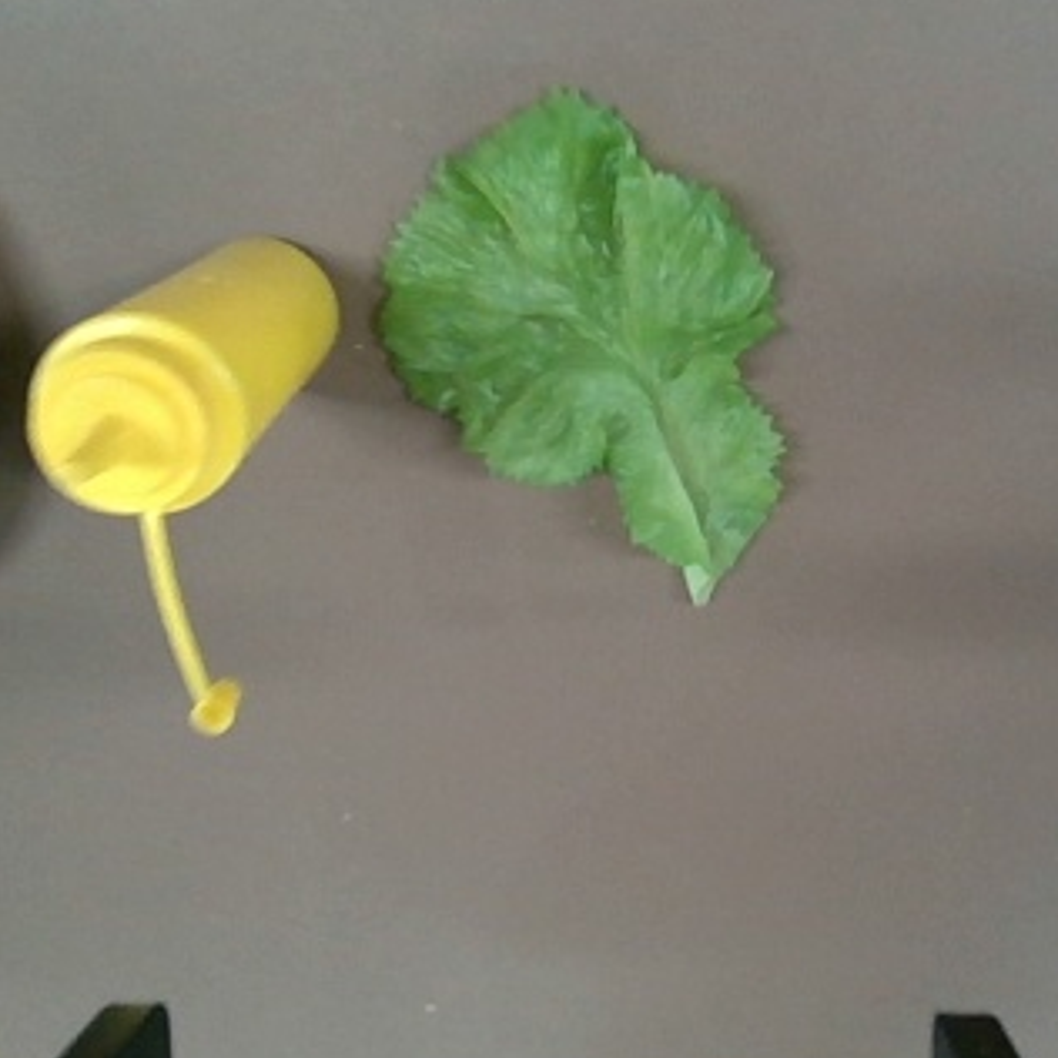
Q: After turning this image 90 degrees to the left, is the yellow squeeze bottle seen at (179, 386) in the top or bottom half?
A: Bottom.
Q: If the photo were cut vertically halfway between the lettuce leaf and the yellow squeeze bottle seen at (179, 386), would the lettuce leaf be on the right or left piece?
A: Right.
